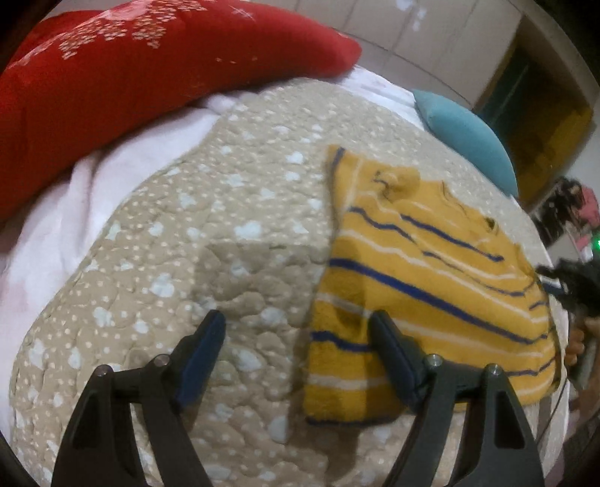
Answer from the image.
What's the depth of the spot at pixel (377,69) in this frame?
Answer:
Around 1.353 metres.
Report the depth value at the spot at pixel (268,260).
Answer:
The camera is 0.139 metres from the spot at pixel (268,260).
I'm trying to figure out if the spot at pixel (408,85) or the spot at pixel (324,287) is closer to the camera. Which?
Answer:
It looks like the spot at pixel (324,287) is nearer.
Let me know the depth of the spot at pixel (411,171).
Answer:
I'd say 0.188 metres.
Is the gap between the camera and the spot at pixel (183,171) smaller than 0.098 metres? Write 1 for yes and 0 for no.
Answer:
0
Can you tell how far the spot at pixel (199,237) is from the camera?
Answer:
Around 0.132 metres.
